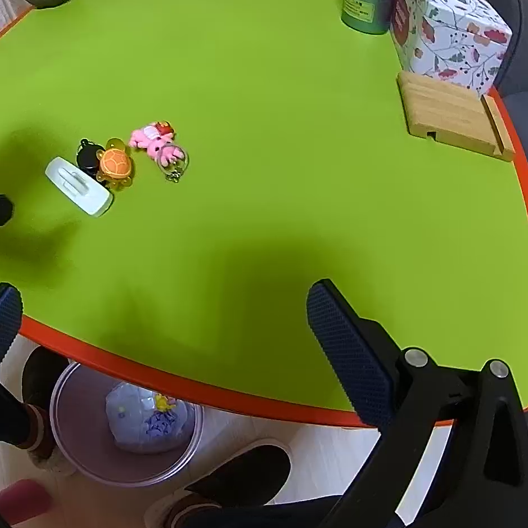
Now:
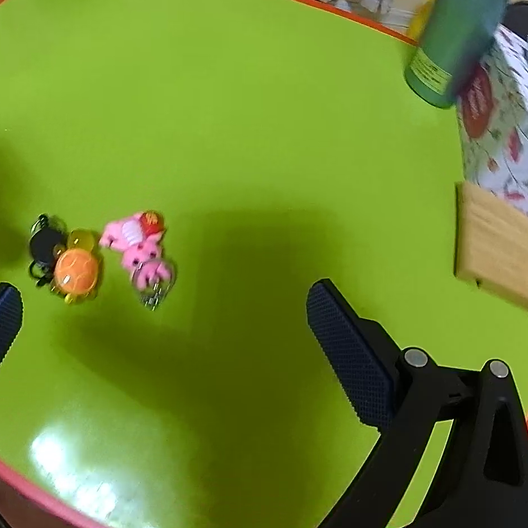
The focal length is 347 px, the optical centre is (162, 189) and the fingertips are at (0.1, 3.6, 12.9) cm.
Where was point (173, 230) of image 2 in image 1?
[180, 135]
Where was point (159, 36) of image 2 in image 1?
[147, 27]
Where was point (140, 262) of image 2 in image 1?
[160, 148]
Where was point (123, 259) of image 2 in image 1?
[148, 151]
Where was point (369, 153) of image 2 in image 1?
[318, 70]
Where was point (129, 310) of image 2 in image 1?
[158, 185]
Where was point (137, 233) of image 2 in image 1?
[155, 132]
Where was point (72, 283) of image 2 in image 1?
[114, 169]
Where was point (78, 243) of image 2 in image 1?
[114, 146]
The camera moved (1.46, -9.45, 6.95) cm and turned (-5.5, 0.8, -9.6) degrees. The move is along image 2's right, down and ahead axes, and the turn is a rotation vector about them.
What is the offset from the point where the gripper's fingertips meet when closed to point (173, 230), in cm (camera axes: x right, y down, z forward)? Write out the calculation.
Same point in image 1: (180, 135)
Lens distortion: small
Without the rotation = (180, 135) rotated by (5.5, -0.8, 9.6) degrees = (187, 104)
Parallax in y = 104 - 230 = -126 px
Pixels from centre = 104 - 189 = -85 px
Depth = (focal length * move down - pixels from centre * move ahead) / parallax = (347 * (-9.45) - (-85) * 6.95) / (-126) = (-3279.15 - (-590.75)) / (-126) = -2688.4 / (-126) = 21.3 cm
Right of the camera = (x - centre x) * depth / focal length = (173 - 162) * 21.3 / 347 = 0.7 cm
Down from the camera = (y - centre y) * depth / focal length = (230 - 189) * 21.3 / 347 = 2.5 cm
From the fingertips = (right, down, depth) - fingertips = (0.7, 2.5, 21.3) - (0.1, 3.6, 12.9) = (0.6, -1.1, 8.4) cm
Is that point where the fingertips would close? no
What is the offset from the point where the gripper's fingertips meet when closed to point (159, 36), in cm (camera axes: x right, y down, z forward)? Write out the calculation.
Same point in image 1: (147, 27)
Lens distortion: too large to triangulate
Depth by eye ≈ 31.4 cm
Right of the camera ≈ -0.3 cm
Down from the camera ≈ -14.9 cm
From the fingertips = (right, down, depth) - fingertips = (-0.3, -14.9, 31.4) - (0.1, 3.6, 12.9) = (-0.4, -18.5, 18.5) cm
Is that point where the fingertips would close? no
